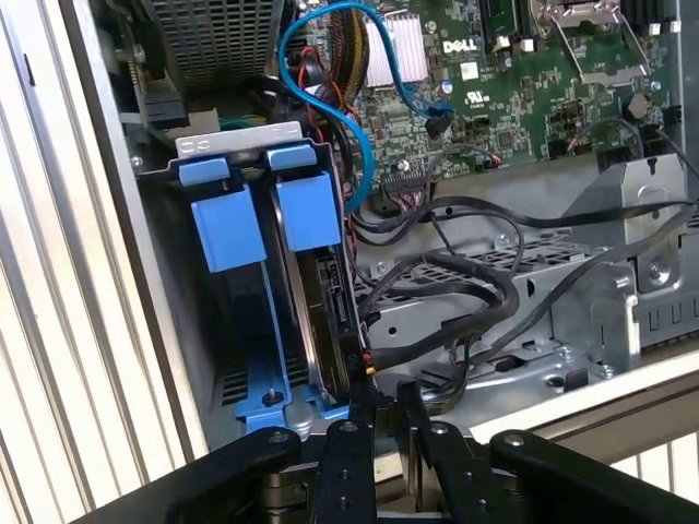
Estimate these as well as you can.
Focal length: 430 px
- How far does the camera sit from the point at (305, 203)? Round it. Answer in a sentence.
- The distance between the camera and the point at (305, 203) comes out to 6 inches.
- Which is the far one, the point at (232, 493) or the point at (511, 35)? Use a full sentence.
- Comparing the point at (511, 35) and the point at (232, 493), the more distant object is the point at (511, 35).
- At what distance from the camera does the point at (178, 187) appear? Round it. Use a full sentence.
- Looking through the camera, the point at (178, 187) is about 6 inches away.
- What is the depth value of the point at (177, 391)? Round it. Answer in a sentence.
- The distance between the camera and the point at (177, 391) comes out to 6 inches.
